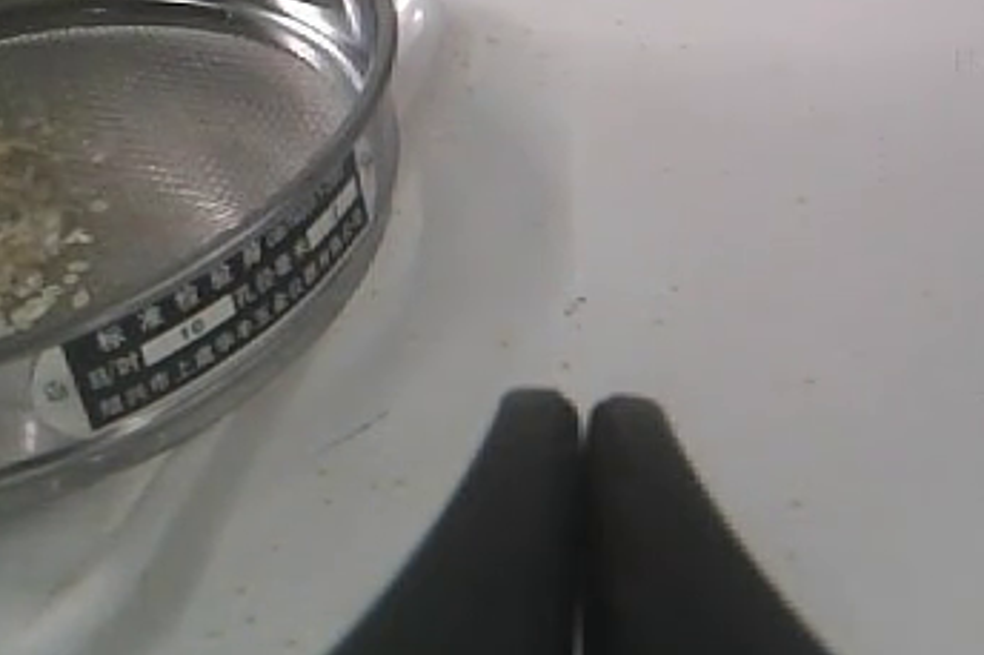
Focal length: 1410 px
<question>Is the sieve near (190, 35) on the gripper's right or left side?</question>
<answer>left</answer>
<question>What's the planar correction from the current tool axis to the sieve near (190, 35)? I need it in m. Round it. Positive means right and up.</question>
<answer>[-0.12, -0.05]</answer>
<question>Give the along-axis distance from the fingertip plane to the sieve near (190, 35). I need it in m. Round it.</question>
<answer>0.32</answer>
